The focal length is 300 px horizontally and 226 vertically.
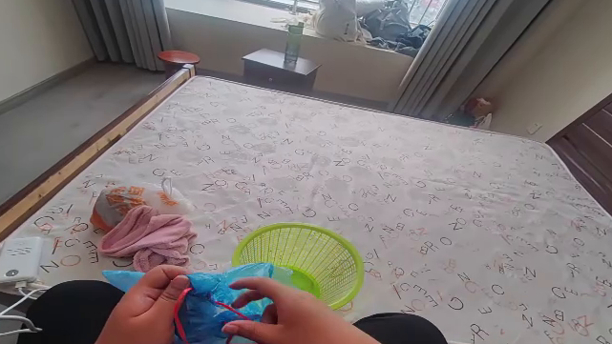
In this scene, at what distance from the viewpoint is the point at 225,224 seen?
2.741 ft

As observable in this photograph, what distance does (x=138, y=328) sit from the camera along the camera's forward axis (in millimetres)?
215

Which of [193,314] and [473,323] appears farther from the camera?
[473,323]

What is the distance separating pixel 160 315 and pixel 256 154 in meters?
0.987

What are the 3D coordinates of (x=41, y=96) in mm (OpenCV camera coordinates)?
(-1525, -562, 1830)

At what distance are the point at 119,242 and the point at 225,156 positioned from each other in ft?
1.862

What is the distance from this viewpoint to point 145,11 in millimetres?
2091

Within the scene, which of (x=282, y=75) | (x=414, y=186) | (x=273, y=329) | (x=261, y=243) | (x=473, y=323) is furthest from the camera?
(x=282, y=75)

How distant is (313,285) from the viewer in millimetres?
712

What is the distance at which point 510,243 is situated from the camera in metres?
1.035

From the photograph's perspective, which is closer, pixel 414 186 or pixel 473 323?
pixel 473 323

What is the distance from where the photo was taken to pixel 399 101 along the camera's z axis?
8.325 feet

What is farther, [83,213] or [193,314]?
[83,213]

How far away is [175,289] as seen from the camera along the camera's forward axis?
0.251 meters

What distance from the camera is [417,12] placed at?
8.679 feet

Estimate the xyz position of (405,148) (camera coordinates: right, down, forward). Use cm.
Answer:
(46.2, -13.4, 146.0)

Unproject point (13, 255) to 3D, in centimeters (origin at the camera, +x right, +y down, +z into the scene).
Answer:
(-66.1, 24.6, 61.4)

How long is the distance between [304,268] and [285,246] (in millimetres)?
102

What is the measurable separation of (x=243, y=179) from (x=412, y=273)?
0.672m

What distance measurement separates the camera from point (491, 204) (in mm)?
1224

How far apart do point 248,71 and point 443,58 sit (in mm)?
1278

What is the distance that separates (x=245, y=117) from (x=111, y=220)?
2.817 ft

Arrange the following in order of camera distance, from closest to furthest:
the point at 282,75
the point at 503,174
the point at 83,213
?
the point at 83,213 < the point at 503,174 < the point at 282,75
